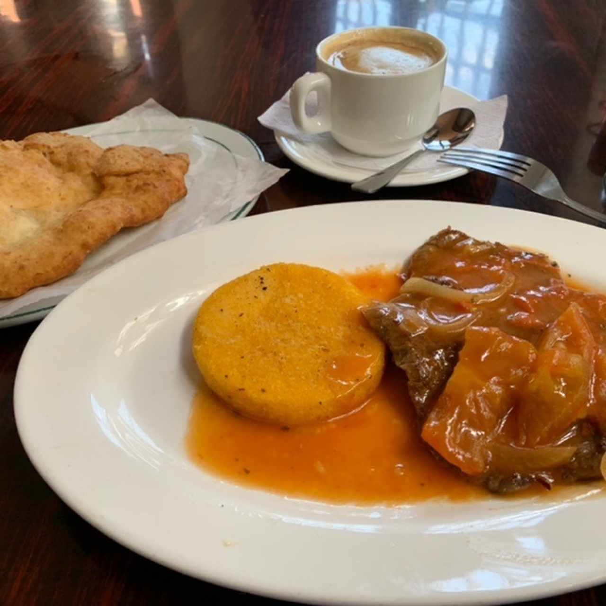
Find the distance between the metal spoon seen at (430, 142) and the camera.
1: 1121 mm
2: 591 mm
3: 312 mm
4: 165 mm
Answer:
2
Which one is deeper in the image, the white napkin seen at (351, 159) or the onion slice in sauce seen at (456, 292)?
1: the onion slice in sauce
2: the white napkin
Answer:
2
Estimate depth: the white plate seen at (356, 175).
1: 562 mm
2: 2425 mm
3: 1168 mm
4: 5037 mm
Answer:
1
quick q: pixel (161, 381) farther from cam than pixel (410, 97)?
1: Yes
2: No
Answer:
2
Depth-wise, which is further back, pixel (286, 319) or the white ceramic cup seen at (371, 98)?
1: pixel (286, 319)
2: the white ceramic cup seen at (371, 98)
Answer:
2
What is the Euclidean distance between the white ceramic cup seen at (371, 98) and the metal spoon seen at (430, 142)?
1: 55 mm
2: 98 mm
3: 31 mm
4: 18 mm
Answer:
1
